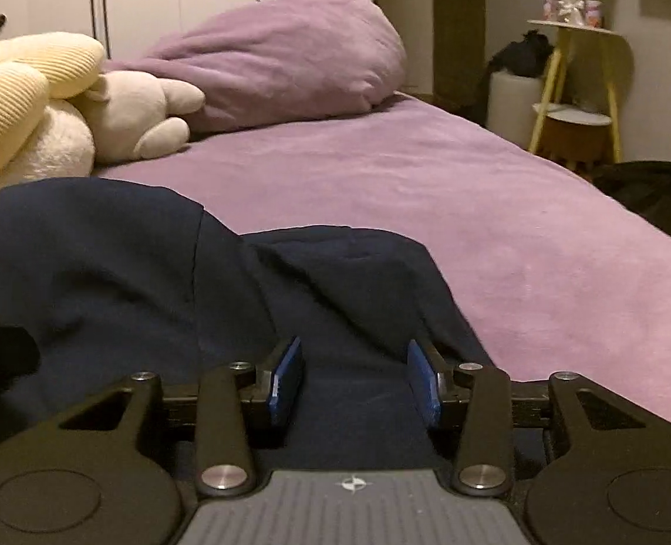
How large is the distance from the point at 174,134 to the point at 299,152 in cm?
21.0

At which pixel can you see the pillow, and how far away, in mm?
(283, 54), 654 mm

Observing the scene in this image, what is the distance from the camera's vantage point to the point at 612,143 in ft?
5.297

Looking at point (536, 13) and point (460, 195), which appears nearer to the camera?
point (460, 195)

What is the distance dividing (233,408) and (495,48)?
296.9 cm

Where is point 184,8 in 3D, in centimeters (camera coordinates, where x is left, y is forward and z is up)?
(71.1, 164.7, 118.9)

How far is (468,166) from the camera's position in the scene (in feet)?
1.499

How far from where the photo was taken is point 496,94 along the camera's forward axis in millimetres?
1961

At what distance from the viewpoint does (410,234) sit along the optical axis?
0.332 m

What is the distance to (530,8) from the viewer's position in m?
1.975

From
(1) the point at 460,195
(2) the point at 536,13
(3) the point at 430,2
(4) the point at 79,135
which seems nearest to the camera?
(1) the point at 460,195

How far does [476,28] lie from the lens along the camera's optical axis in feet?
8.479

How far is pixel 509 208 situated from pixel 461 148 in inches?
7.01

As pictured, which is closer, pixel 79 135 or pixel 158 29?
pixel 79 135

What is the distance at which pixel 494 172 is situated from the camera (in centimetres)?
43.9

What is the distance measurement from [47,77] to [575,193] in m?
0.636

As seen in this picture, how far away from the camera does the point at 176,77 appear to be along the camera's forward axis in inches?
25.66

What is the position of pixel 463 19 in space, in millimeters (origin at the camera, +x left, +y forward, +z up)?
(-923, 2714, 1844)
